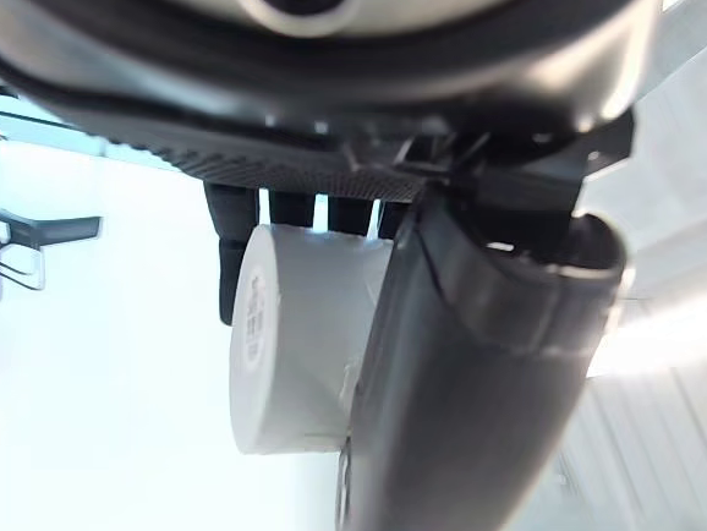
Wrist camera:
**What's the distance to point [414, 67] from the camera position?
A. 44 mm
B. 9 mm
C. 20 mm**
A. 44 mm

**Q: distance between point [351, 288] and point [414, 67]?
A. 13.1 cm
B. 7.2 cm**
B. 7.2 cm

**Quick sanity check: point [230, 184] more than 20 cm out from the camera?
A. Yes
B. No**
B. No

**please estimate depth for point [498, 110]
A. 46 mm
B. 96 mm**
A. 46 mm

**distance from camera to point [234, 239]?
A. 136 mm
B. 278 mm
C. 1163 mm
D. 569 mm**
A. 136 mm

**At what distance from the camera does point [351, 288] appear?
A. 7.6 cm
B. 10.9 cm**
B. 10.9 cm

